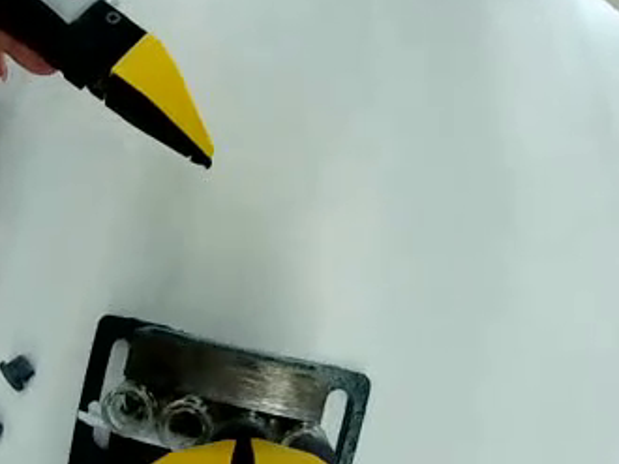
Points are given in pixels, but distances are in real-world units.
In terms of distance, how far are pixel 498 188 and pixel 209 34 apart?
215 millimetres

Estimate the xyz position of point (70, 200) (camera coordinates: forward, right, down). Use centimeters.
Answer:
(19.1, -13.1, -1.9)

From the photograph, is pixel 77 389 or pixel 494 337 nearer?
pixel 77 389

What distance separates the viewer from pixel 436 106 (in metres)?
0.251

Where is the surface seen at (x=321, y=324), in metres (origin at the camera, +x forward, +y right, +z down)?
(0.196, 0.007, 0.046)

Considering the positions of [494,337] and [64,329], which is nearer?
[64,329]

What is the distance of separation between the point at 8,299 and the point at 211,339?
11.7 cm

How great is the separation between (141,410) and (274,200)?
0.125 m

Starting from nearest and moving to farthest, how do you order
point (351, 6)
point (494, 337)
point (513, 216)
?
point (494, 337) < point (513, 216) < point (351, 6)

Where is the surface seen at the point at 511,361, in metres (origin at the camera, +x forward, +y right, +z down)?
(0.209, 0.125, 0.074)

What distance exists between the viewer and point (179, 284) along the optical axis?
189 millimetres

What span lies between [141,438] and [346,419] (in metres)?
0.098

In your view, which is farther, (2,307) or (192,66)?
(192,66)

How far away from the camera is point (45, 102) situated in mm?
206

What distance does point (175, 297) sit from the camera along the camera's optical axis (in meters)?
0.187

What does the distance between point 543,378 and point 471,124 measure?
0.171 m

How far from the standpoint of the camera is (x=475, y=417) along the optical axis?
0.196m

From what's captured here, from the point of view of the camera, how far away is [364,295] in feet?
0.670

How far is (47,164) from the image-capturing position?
0.194m

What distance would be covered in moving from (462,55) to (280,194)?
0.191 meters

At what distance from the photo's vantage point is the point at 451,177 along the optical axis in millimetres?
236

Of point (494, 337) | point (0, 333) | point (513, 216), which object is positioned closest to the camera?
point (0, 333)

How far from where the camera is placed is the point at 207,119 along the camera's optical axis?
0.219 meters
